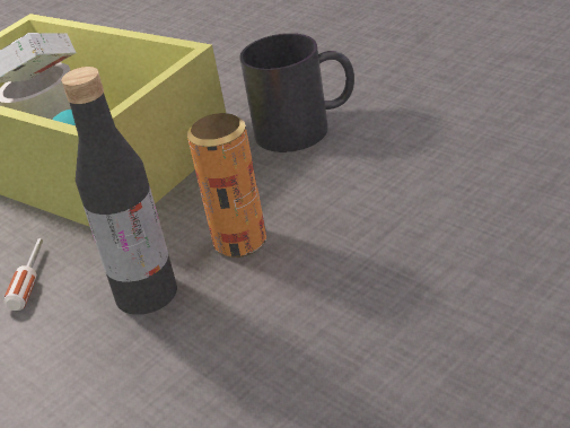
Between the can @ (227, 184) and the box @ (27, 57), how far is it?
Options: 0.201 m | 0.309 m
0.309 m
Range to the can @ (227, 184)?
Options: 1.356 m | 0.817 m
0.817 m
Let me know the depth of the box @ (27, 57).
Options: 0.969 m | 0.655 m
0.969 m
